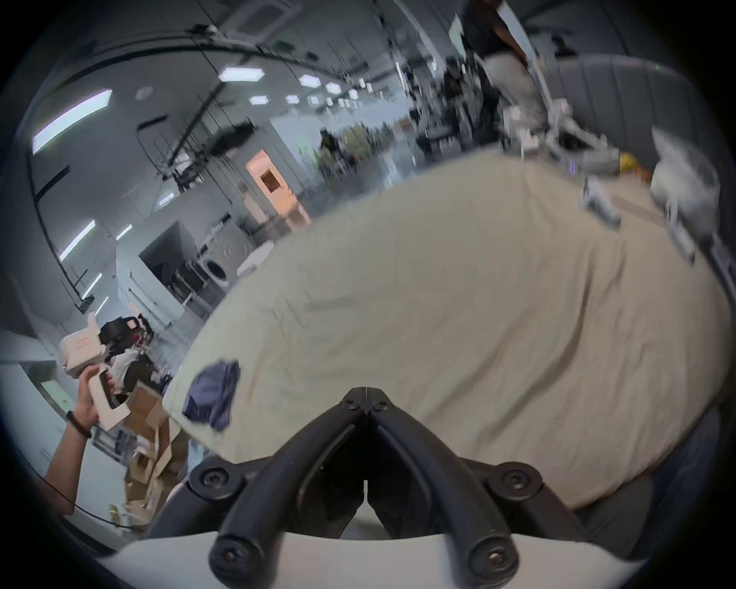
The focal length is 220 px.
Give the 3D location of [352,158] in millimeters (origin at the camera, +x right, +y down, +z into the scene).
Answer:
(-504, -4220, 5926)

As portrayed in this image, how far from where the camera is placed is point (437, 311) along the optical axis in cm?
32.1

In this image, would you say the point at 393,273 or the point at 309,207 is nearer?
the point at 393,273

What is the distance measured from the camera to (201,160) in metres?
4.895

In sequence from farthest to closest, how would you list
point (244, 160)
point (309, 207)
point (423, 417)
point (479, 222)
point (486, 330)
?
point (244, 160) → point (309, 207) → point (479, 222) → point (486, 330) → point (423, 417)

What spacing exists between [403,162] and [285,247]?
12.246ft

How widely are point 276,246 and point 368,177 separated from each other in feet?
12.245

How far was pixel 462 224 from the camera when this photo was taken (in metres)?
0.442

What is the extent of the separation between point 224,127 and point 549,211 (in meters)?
7.541

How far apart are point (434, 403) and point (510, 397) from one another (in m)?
0.089

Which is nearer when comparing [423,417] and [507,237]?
[423,417]

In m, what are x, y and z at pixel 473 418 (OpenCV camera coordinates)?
(0.114, 0.134, 0.193)

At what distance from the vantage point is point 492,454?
156 mm

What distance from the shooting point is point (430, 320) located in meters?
0.316

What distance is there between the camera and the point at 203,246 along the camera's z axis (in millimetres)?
2124

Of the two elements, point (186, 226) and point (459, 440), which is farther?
point (186, 226)

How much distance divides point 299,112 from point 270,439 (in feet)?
25.825

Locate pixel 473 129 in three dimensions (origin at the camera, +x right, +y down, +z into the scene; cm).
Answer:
(124.1, -195.4, 189.1)

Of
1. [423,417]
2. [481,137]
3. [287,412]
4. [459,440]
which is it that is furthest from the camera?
[481,137]

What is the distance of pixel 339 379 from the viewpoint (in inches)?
12.66

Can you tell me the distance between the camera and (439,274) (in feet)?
1.219

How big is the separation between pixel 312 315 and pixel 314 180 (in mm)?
7114

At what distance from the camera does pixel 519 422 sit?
0.163 metres
